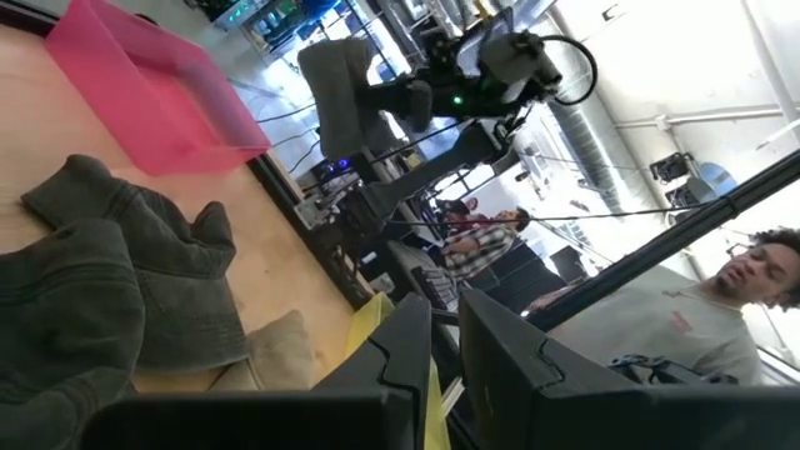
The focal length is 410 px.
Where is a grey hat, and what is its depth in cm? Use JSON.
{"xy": [181, 250], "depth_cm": 32.8}
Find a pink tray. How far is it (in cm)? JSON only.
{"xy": [129, 74], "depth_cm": 41.0}
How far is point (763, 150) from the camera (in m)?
2.926
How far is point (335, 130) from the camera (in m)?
0.541
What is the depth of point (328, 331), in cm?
60.8
